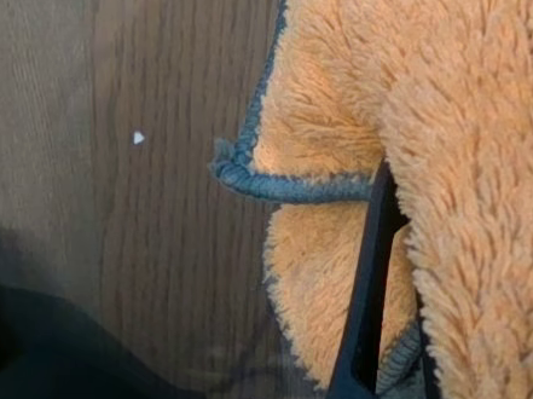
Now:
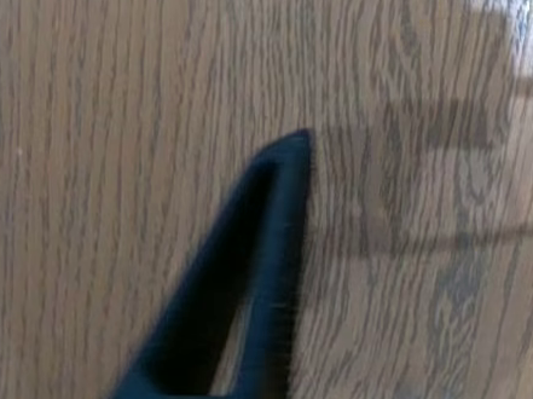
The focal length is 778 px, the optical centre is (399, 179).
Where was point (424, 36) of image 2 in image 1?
out of view
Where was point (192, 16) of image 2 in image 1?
out of view
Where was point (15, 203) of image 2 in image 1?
out of view
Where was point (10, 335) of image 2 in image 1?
out of view
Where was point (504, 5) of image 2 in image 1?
out of view
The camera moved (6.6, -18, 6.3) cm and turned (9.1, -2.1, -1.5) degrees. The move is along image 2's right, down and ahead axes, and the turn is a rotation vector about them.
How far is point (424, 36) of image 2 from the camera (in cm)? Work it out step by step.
Match in image 1: out of view, so can't triangulate
Depth by eye: about 33.0 cm
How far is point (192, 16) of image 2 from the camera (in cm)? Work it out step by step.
Match in image 1: out of view, so can't triangulate
Depth by eye: about 33.5 cm
